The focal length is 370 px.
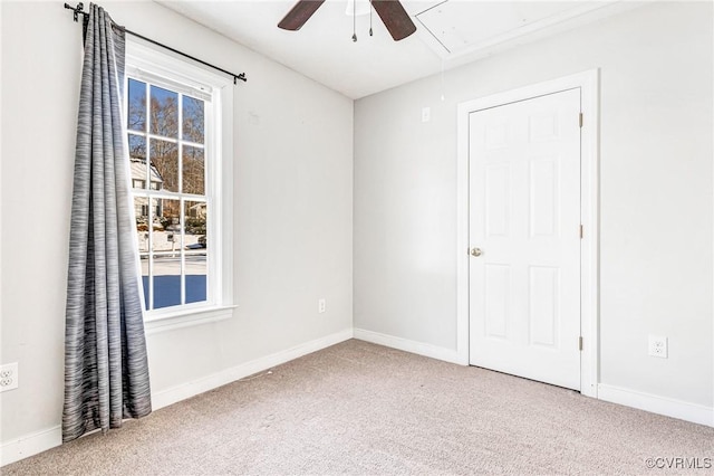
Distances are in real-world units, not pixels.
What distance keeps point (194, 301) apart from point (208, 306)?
0.10m

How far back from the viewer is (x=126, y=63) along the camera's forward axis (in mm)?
2252

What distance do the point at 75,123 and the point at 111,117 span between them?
0.59ft

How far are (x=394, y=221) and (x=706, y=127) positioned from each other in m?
2.26

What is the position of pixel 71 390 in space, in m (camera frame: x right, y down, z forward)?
(-1.44, 0.77, 1.88)

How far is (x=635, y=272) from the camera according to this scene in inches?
92.3

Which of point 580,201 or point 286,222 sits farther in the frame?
point 286,222

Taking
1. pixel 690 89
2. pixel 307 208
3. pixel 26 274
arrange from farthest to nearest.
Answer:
1. pixel 307 208
2. pixel 690 89
3. pixel 26 274

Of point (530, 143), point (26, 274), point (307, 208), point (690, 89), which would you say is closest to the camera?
point (26, 274)

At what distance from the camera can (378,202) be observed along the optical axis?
3.72 m

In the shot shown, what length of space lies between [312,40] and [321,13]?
348 millimetres

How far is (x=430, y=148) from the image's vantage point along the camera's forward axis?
334cm

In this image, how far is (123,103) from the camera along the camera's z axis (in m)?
2.11

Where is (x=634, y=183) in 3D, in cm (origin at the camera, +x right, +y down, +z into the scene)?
(175, -34, 234)

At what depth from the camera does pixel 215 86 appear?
8.75ft

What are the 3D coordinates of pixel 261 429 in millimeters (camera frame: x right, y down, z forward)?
(-539, 1080, 2098)

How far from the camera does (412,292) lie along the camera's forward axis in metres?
3.48

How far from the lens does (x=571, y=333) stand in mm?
2604

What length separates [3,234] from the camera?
5.82 ft

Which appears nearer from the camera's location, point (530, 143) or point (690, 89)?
point (690, 89)

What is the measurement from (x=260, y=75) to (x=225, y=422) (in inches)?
98.6

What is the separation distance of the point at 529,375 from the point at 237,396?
6.98 feet

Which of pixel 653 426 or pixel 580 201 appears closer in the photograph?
pixel 653 426
